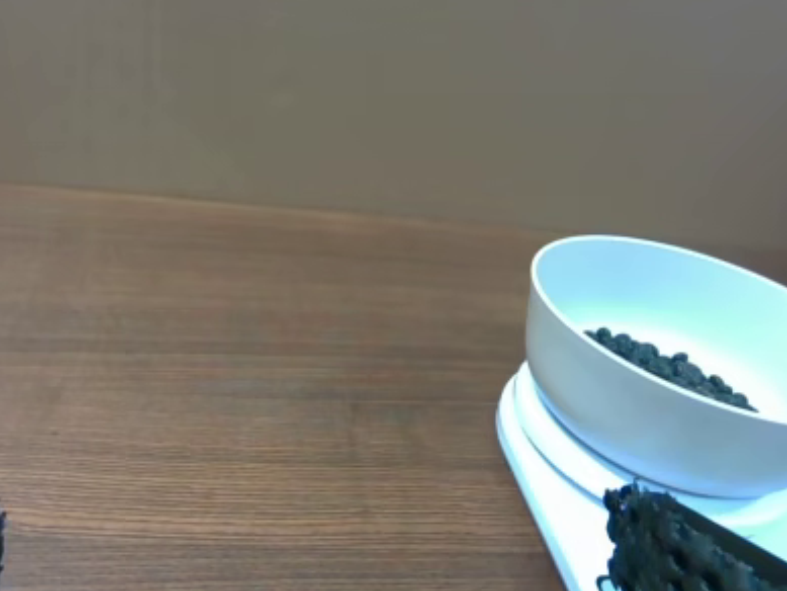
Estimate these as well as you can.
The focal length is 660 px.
[request] The bowl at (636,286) — how far ahead of the fingertips along the approach axis?
[A] 11.2 inches
[B] 5.1 inches
[reply] [A]
[request] Right or left: which way to slide the gripper toward the small white digital scale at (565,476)?
[A] right
[B] left
[reply] [A]
[request] Along the direction of approach, how far does the small white digital scale lie ahead of the tips?
[A] 6.9 inches
[B] 10.1 inches
[reply] [A]
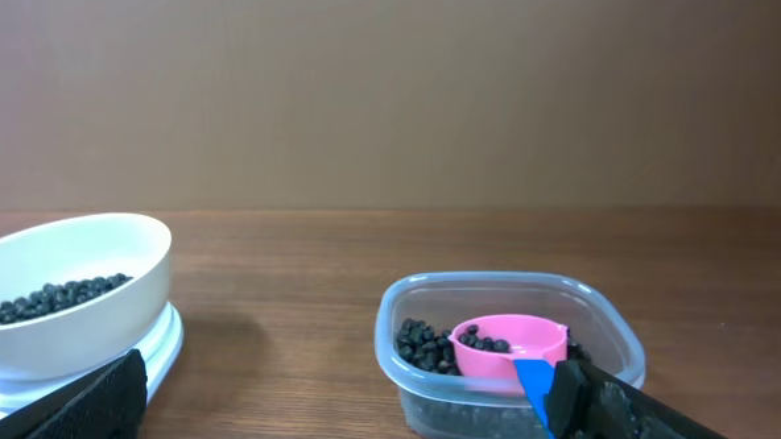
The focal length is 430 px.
[request] The pink scoop — how far ahead of the fingertips along the approach axis?
[A] 1.8 inches
[B] 3.5 inches
[C] 7.0 inches
[D] 13.8 inches
[reply] [C]
[request] Right or left: which way to slide the gripper toward the bowl at (49,347)?
[A] right
[B] left
[reply] [B]
[request] Along the direction of approach, how far does the bowl at (49,347) lie ahead of the tips?
[A] 10.2 inches
[B] 5.4 inches
[reply] [B]
